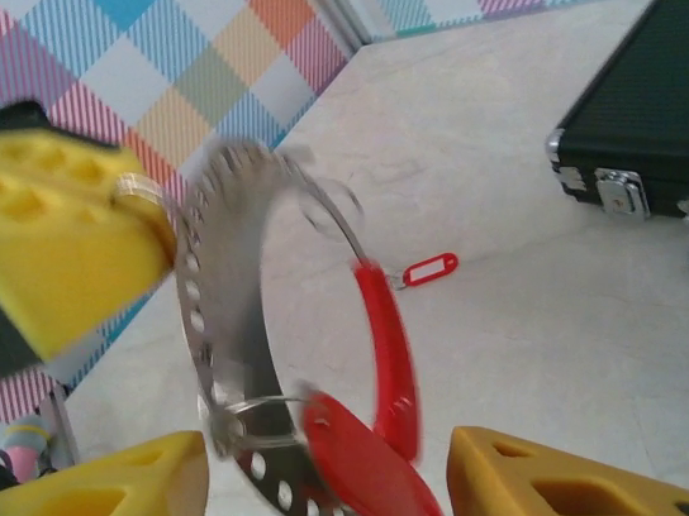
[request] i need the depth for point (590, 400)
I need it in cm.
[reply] About 28.6 centimetres
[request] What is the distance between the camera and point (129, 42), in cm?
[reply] About 66.5 centimetres
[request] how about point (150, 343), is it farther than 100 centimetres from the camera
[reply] Nope
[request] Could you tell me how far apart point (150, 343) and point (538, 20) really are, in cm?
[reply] About 59.4 centimetres
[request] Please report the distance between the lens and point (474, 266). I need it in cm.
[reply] About 39.6 centimetres
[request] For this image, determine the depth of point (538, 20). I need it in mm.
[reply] About 562 millimetres
